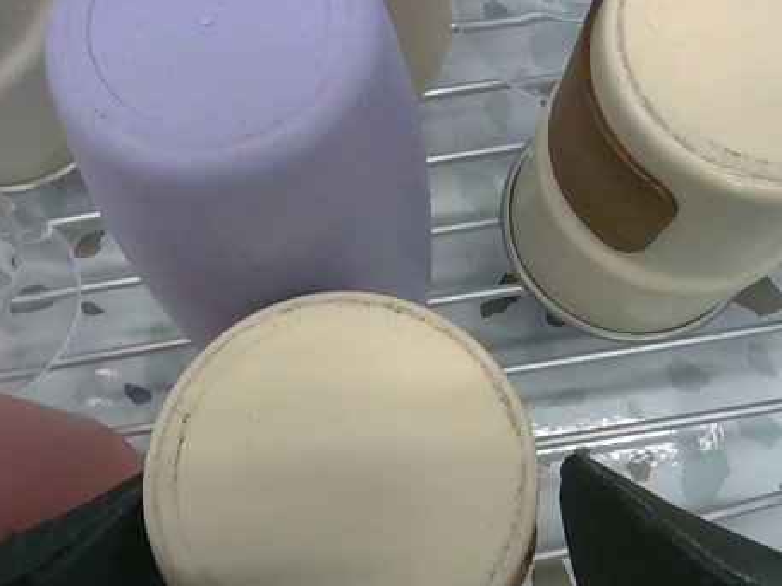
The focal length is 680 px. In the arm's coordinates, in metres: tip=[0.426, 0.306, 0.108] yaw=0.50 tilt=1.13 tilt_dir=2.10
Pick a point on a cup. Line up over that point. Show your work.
Cup: pixel (238, 107)
Where the gripper would land: (376, 473)
Offset right in the image ≈ -0.017 m
Offset up in the image ≈ 0.044 m
Image right, in the arm's axes = (cos(yaw), sin(yaw)) = (cos(0.50), sin(0.50)) = (0.878, 0.479)
Image up, in the arm's axes = (-sin(yaw), cos(yaw)) = (-0.479, 0.878)
Move = offset right × image right + offset up × image up = -0.017 × (0.878, 0.479) + 0.044 × (-0.479, 0.878) = (-0.036, 0.030) m
New position = tip + move = (0.426, 0.306) + (-0.036, 0.030) = (0.390, 0.336) m
Distance to move = √((-0.036)² + 0.030²) = 0.047 m
Lined up already (within 0.02 m)? 0.047 ≥ 0.02, so no
